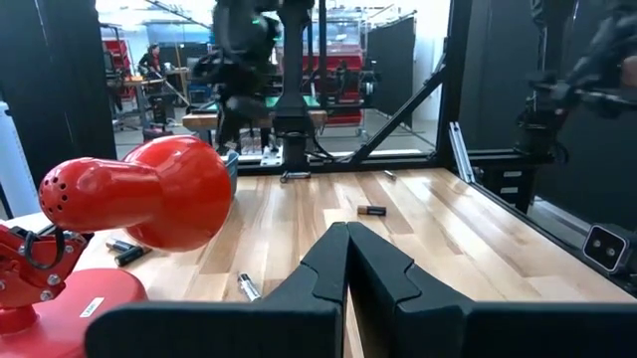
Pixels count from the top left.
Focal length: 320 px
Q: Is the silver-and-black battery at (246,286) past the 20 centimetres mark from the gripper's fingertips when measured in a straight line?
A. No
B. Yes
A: B
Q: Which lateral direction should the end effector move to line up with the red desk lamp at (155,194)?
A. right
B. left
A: B
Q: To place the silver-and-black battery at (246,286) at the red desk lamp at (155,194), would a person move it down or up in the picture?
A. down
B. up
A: B
